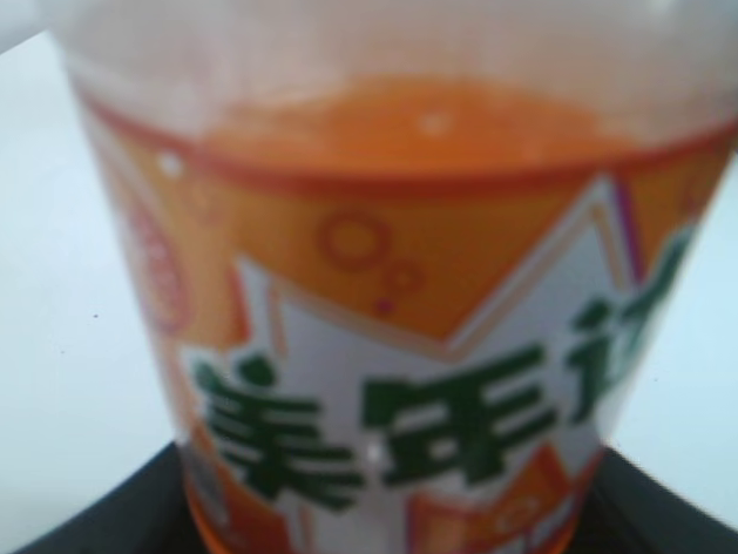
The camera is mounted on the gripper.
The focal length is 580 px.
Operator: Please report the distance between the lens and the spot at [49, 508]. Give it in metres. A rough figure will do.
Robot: That's 0.18 metres.
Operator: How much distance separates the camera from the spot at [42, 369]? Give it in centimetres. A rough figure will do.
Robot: The depth is 22 centimetres.
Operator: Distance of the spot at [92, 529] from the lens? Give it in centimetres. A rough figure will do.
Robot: I'd say 7 centimetres.
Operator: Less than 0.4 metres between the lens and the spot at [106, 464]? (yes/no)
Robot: yes
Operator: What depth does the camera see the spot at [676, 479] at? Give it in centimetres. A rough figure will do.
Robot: The depth is 19 centimetres.
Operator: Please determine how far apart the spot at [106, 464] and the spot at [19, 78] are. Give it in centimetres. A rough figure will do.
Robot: It comes to 30 centimetres.
